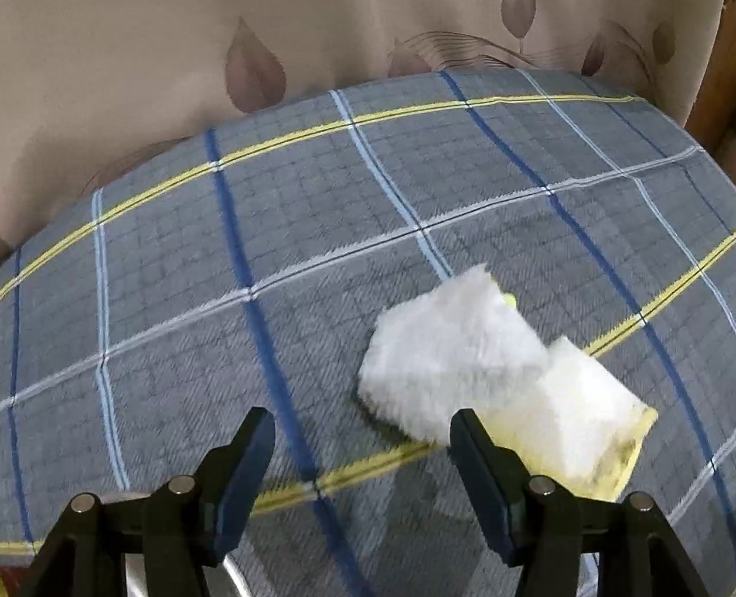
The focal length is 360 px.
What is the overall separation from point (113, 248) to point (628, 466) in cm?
31.9

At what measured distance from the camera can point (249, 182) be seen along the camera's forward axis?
0.23 m

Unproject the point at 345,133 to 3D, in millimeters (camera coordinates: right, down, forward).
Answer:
(-16, -121, 244)

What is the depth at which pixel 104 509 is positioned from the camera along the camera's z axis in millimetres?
59

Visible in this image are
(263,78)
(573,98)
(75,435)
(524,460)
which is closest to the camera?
(524,460)

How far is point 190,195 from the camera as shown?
0.22 m

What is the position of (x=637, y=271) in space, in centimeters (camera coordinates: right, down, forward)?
(17.9, -2.1, 19.0)

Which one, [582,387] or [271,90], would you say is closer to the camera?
[582,387]

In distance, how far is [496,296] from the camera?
4.94 inches

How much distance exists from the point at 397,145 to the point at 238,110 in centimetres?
13.1

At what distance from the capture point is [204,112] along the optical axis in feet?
0.77

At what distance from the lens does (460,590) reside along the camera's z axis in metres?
0.11

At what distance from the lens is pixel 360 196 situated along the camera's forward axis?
22.0cm

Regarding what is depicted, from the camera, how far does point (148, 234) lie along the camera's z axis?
0.692 ft

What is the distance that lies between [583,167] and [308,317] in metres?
0.24

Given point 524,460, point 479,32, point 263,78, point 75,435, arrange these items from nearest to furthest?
point 524,460
point 75,435
point 263,78
point 479,32

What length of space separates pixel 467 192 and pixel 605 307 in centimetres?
11.2

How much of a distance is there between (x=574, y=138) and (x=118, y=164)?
1.264 ft

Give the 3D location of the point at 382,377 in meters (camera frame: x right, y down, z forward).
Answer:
(0.006, 0.032, 0.143)

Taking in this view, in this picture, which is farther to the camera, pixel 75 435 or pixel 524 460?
pixel 75 435

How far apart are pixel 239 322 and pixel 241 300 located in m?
0.01

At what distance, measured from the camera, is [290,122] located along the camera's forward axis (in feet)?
0.80

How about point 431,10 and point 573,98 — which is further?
point 573,98
